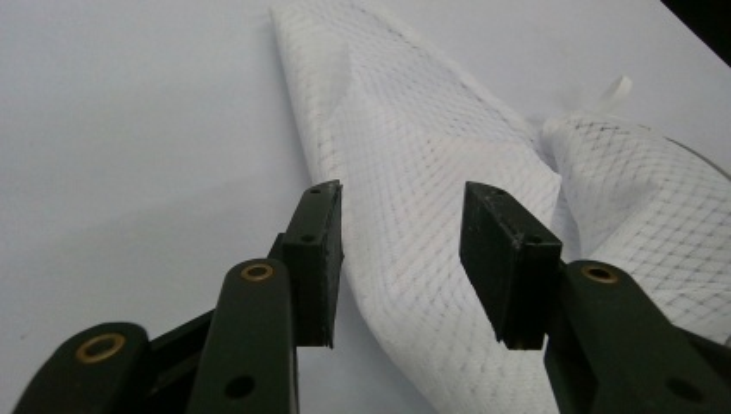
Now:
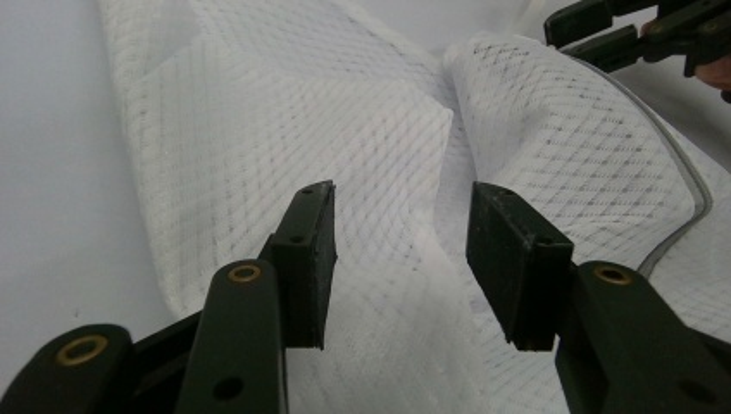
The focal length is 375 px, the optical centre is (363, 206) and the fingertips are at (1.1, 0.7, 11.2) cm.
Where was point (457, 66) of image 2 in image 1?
[559, 137]
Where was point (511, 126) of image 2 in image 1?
[618, 195]
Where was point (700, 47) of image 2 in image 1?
out of view
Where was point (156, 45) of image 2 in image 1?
[333, 94]
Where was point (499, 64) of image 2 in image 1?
[602, 139]
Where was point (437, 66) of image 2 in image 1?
[534, 133]
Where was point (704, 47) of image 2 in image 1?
out of view
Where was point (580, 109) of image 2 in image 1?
[686, 186]
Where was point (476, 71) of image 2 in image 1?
[580, 143]
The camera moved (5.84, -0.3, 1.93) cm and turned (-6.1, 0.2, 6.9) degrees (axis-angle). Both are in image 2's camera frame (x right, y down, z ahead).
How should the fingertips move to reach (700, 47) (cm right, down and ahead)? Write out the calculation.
In image 1: out of view, so can't triangulate
Estimated depth ≈ 21.3 cm
Right of the camera ≈ 19.3 cm
Down from the camera ≈ -9.1 cm
From the fingertips = (right, down, depth) − fingertips = (19.3, -9.1, 21.3) − (1.1, 0.7, 11.2) = (18.2, -9.8, 10.1) cm
Would closing now pinch that exact spot? no
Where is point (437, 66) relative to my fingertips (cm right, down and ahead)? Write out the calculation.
In image 1: (534, 133)
Lens distortion: small
With the camera's turn undone = (534, 133) rotated by (6.1, -0.2, -6.9) degrees = (525, 70)
Shift in x = 525 − 437 = 88 px
Pixels from centre = 525 − 363 = 162 px
Depth = (focal length × move right − pixels from centre × move ahead) / shift = (375 × 5.84 − 162 × 1.93) / 88 = (2190 − 312.66) / 88 = 1877.34 / 88 = 21.3 cm
Right of the camera = (x − centre x) × depth / focal length = (437 − 363) × 21.3 / 375 = 4.2 cm
Down from the camera = (y − centre y) × depth / focal length = (66 − 206) × 21.3 / 375 = -8.0 cm
From the fingertips = (right, down, depth) − fingertips = (4.2, -8.0, 21.3) − (1.1, 0.7, 11.2) = (3.1, -8.7, 10.1) cm
Would closing now pinch that exact spot? no
